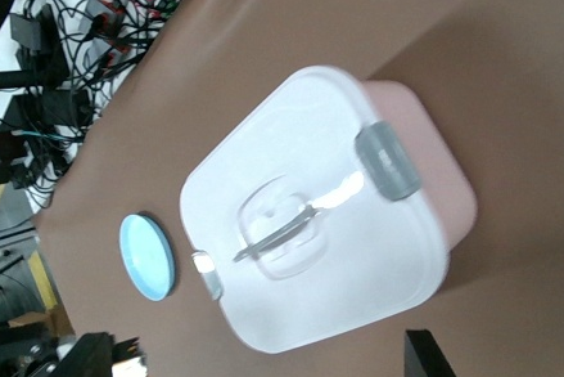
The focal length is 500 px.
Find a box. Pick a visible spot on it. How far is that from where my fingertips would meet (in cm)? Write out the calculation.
Where the fingertips would meet: at (258, 340), depth ≈ 16.4 cm
Box: at (325, 234), depth ≈ 48.0 cm
Forward = object depth - fingertip depth = 48.0 - 16.4 = 31.6 cm
Right of the fingertips ≈ 4.4 cm
Down from the fingertips ≈ 1.3 cm
Straight-line distance = √(forward² + right² + down²) = √(31.6² + 4.4² + 1.3²) = 31.9 cm
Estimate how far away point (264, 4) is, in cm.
68.0
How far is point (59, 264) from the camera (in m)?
1.431
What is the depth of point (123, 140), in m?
1.018
